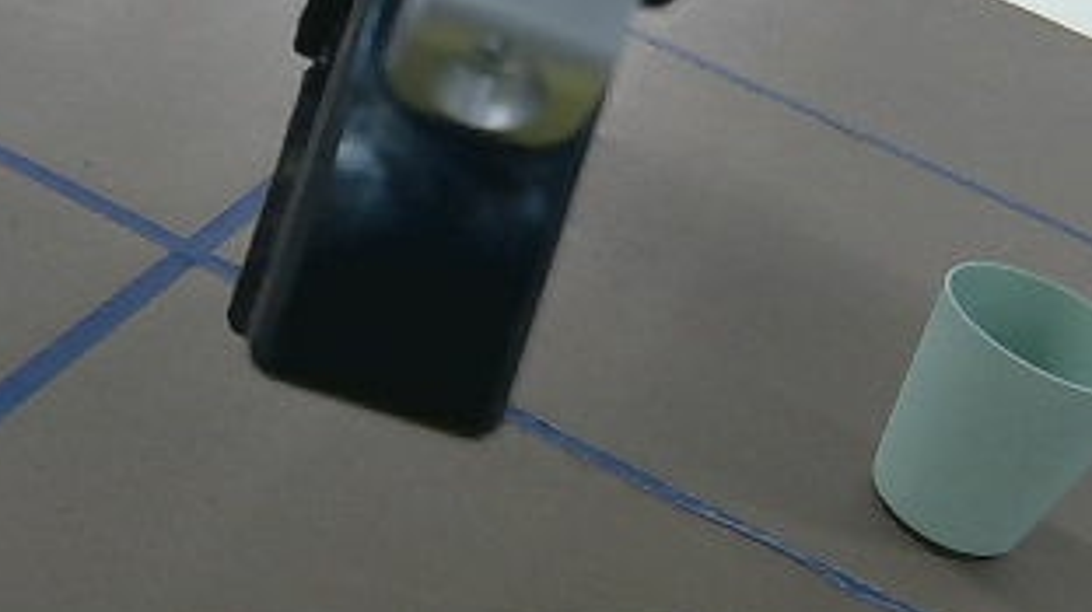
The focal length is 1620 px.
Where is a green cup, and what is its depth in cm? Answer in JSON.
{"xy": [1027, 375], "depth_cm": 53.4}
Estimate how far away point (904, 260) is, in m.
0.78
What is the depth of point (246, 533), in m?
0.47
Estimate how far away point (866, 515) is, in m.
0.58
